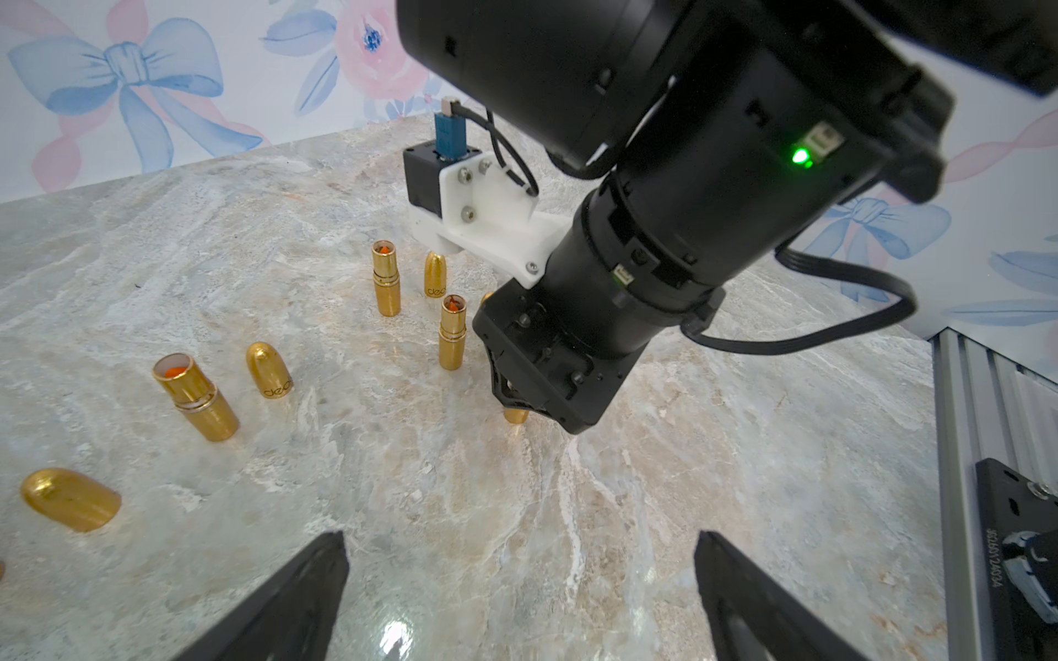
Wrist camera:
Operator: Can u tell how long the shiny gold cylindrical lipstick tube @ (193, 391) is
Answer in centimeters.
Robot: 5.8 centimeters
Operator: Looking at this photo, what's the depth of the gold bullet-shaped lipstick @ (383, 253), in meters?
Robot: 0.267 meters
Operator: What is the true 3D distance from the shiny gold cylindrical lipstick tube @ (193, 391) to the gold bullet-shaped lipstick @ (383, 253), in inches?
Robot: 5.2 inches
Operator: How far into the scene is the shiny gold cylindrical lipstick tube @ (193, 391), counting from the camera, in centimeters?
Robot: 19.2 centimeters
